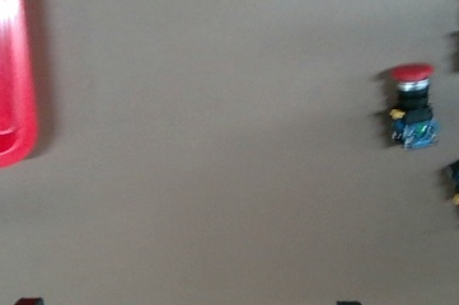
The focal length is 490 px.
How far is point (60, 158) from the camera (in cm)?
47.0
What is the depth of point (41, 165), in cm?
46.9
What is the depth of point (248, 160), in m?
0.492
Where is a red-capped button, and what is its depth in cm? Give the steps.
Position in the image: (418, 71)
Edge pixels: (390, 73), (431, 73)
Size in the image = 431 - 390 = 41 px
Physical size ~ 3.6 cm
Depth = focal length * physical size / size in the image = 490 * 3.6 / 41 = 43.0 cm
